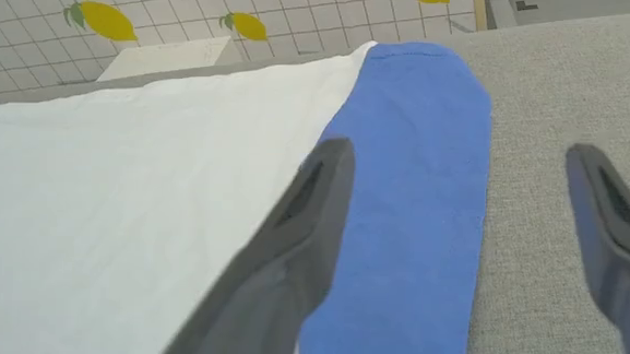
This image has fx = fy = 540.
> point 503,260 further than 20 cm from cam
Yes.
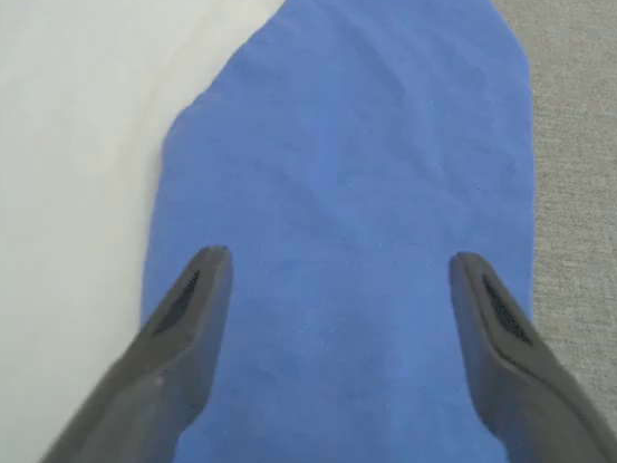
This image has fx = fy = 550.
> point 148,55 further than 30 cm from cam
No.
